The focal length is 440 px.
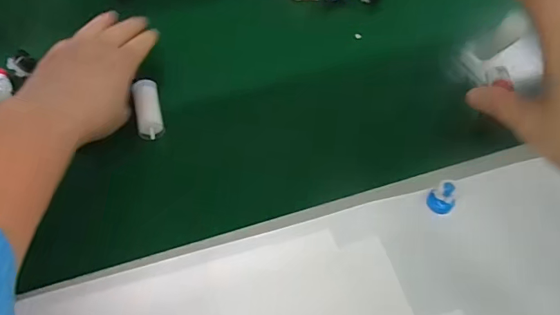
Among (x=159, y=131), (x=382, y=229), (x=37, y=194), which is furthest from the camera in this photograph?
(x=159, y=131)

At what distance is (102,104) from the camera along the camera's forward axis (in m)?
0.307

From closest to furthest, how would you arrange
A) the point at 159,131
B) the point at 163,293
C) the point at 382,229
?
the point at 163,293 → the point at 382,229 → the point at 159,131

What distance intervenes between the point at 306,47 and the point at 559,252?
295 mm

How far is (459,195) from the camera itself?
322 millimetres

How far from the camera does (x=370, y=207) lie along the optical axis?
32.4 centimetres

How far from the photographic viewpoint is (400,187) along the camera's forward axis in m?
0.335

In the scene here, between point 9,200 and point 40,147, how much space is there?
0.038m

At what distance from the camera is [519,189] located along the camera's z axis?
312 mm

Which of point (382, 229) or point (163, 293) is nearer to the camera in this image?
point (163, 293)

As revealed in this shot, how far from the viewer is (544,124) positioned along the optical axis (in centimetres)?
24.3

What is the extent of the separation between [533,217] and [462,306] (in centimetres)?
8.0

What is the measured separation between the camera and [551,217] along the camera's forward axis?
0.994 feet

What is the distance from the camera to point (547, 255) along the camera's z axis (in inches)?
11.75

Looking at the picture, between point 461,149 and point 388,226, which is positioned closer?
point 388,226

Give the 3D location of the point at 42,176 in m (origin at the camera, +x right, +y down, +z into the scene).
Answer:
(-0.139, 0.011, 0.256)

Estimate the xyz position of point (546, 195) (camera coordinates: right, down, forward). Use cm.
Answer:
(18.2, 2.6, 30.5)

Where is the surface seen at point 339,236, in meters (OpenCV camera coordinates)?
(0.042, 0.055, 0.312)

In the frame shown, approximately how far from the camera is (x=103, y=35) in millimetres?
362

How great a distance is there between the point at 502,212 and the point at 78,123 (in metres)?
0.294

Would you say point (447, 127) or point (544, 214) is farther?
point (447, 127)

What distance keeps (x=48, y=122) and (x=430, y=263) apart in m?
0.264

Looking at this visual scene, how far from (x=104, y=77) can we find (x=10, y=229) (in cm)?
13.1
